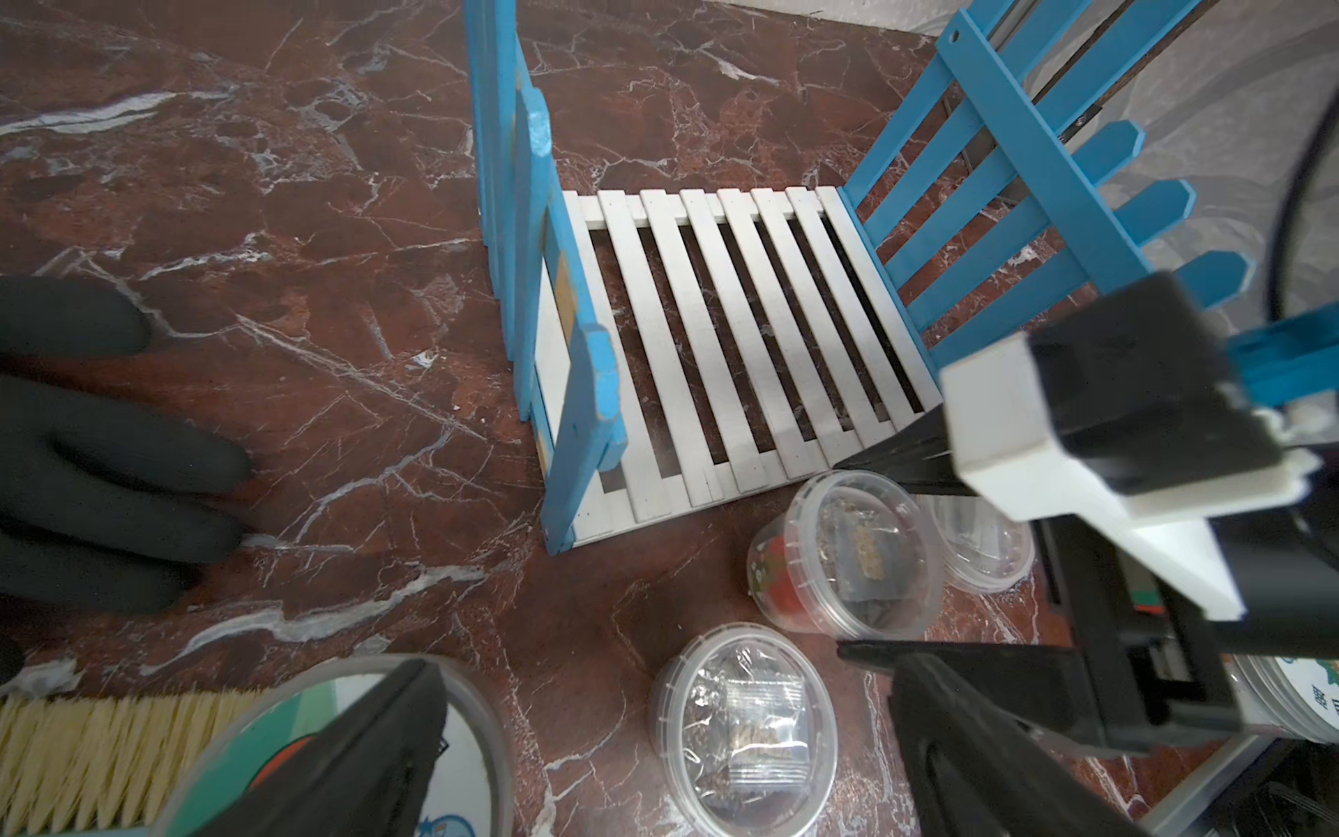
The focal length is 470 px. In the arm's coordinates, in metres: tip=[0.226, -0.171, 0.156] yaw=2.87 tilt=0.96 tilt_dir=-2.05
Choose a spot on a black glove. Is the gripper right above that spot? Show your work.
Black glove: pixel (109, 455)
Going straight down, the gripper lands at: (579, 673)
Gap right in the image ~ -0.198 m
Gap up in the image ~ 0.076 m
Image right, in the arm's axes = (cos(yaw), sin(yaw)) = (cos(2.87), sin(2.87)) = (-0.963, 0.268)
Image up, in the arm's axes = (-sin(yaw), cos(yaw)) = (-0.268, -0.963)
Move = gap right * image right + gap up * image up = -0.198 * (-0.963, 0.268) + 0.076 * (-0.268, -0.963) = (0.170, -0.126) m
Goal = tip + move = (0.226, -0.171) + (0.170, -0.126) = (0.396, -0.297) m
Length of the move = sqrt(0.170**2 + (-0.126)**2) = 0.212 m
Lined up (within 0.02 m)? 0.212 >= 0.02, so no
